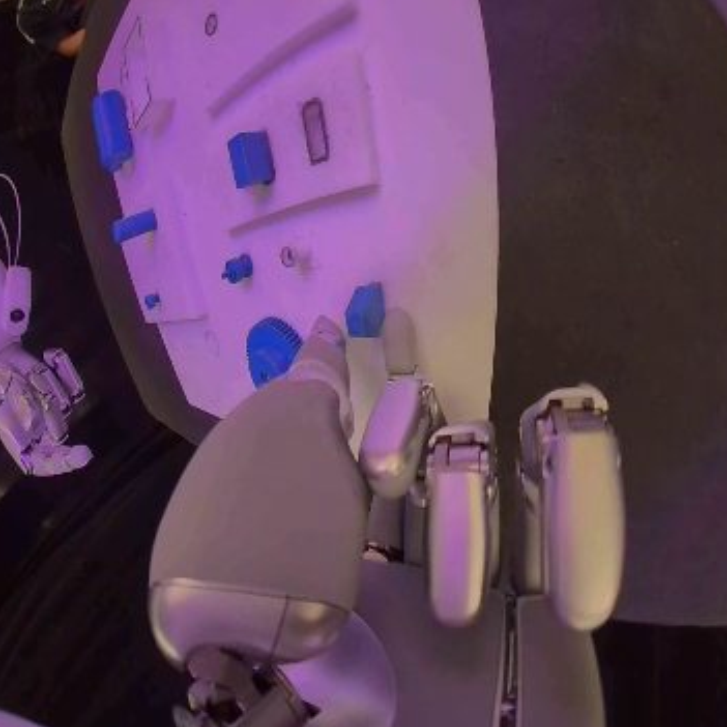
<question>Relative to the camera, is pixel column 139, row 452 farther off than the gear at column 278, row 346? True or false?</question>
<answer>true</answer>
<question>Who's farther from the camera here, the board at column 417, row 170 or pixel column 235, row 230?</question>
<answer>Pixel column 235, row 230, by depth.</answer>
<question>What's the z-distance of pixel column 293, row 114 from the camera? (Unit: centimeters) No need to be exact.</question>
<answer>Looks like 12 centimeters.</answer>
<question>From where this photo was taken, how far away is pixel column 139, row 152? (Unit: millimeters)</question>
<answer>About 195 millimeters.</answer>
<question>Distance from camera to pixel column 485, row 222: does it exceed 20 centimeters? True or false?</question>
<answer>false</answer>
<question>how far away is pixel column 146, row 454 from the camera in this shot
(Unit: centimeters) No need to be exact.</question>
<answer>Depth: 83 centimeters.</answer>
